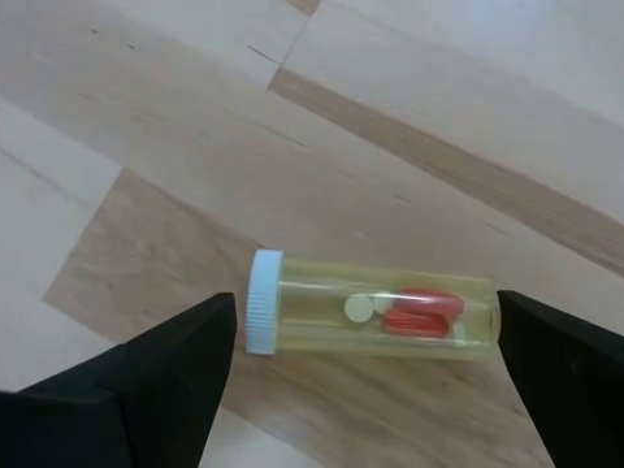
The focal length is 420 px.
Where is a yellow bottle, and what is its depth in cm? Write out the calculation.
Pixel: (332, 307)
Endpoints: (370, 354), (378, 267)
Span in pixels = sqrt((378 - 370)^2 + (354 - 267)^2) = 87 px
True span ≈ 2.5 cm
Depth = focal length * true span / span in pixels = 420 * 2.5 / 87 = 12.1 cm
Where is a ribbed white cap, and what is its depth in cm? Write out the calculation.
Pixel: (263, 297)
Endpoints: (258, 352), (267, 250)
Span in pixels = sqrt((267 - 258)^2 + (352 - 250)^2) = 102 px
True span ≈ 2.7 cm
Depth = focal length * true span / span in pixels = 420 * 2.7 / 102 = 11.1 cm
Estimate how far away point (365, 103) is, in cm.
13.3
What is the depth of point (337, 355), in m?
0.122
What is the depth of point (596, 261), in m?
0.126
